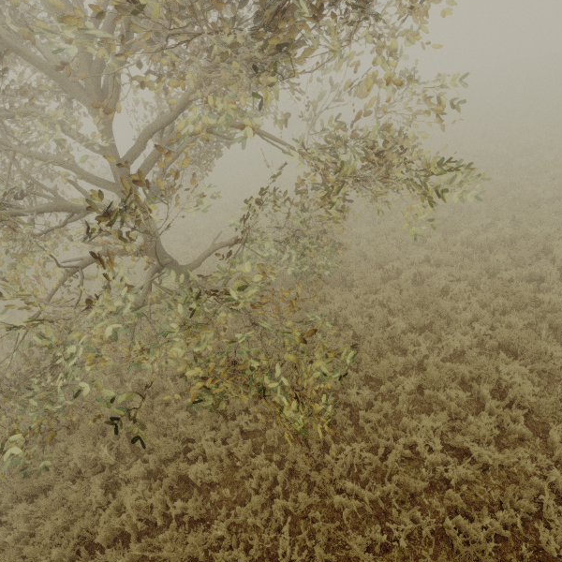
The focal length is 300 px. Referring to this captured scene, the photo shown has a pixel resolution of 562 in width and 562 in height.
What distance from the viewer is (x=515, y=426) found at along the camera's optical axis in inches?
217

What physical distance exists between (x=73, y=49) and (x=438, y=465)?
25.1ft

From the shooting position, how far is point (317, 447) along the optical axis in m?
6.10

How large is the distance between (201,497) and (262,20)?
7284mm

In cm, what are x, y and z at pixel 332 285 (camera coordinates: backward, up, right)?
(-1028, -16, 178)

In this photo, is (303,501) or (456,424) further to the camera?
(456,424)

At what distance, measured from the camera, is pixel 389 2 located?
139 inches

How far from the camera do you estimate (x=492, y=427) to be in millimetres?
5356

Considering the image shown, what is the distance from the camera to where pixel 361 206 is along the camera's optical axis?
45.2ft

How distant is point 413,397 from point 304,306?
414 cm

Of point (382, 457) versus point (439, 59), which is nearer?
point (382, 457)

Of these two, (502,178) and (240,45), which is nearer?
(240,45)

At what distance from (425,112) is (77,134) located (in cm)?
639

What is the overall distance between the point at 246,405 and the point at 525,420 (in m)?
5.84

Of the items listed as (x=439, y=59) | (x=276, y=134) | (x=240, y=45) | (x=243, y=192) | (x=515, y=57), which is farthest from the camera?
(x=439, y=59)

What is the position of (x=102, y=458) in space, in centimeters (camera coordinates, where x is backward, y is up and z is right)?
(-671, -403, -405)

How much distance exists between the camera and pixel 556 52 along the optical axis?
34497 millimetres

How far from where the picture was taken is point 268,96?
3.18 meters

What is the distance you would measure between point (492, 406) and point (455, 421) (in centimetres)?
75

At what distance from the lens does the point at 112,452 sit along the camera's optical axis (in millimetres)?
6865

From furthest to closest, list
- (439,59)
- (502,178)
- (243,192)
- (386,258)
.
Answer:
(439,59)
(243,192)
(502,178)
(386,258)

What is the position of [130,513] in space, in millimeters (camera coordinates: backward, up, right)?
(-5574, -4408, -2846)

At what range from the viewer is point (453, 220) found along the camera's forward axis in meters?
10.7
